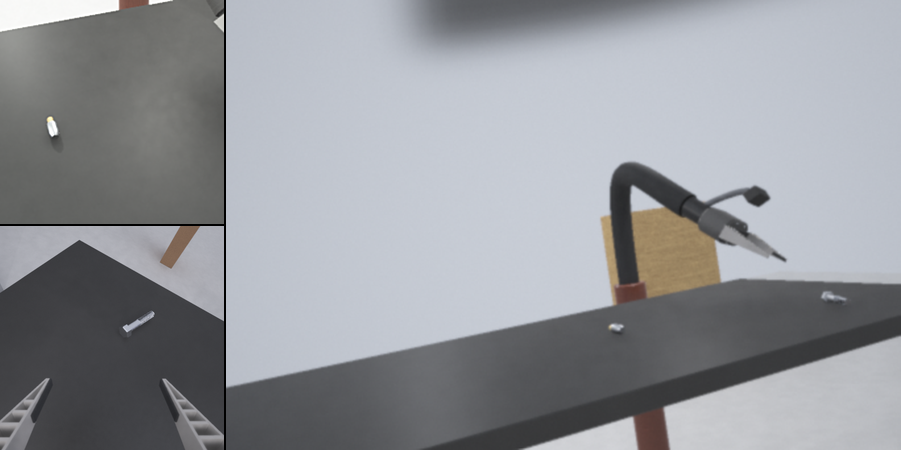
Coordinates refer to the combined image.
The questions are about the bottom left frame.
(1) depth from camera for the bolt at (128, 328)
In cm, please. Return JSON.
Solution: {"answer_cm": 22.4}
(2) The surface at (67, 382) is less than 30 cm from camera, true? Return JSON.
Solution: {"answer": true}
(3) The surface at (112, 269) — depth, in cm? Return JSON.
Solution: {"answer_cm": 31.4}
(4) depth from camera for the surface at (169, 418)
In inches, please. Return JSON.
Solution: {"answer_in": 7.6}
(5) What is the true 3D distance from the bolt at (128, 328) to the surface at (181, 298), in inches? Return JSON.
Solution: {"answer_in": 7.1}
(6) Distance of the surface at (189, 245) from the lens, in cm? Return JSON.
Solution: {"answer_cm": 217.6}
